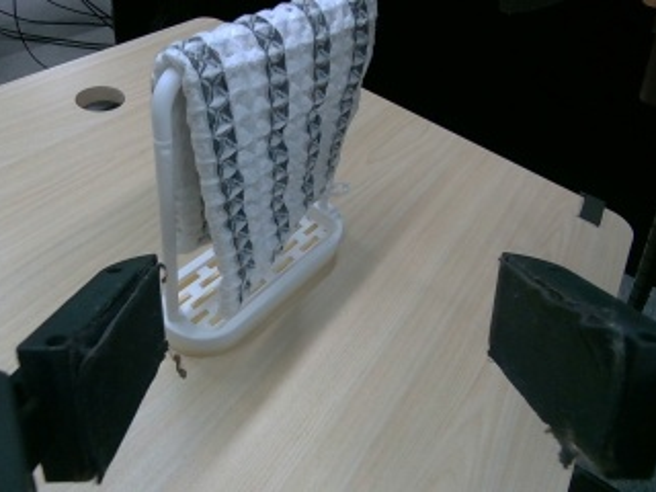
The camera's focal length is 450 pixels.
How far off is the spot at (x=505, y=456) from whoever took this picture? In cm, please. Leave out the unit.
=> 28.8
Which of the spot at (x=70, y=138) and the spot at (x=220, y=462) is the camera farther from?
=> spot at (x=70, y=138)
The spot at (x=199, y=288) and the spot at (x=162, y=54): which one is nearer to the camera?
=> spot at (x=162, y=54)
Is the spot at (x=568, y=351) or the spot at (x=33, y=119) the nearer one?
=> spot at (x=568, y=351)
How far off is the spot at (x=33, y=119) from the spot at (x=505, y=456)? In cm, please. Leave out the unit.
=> 48.6
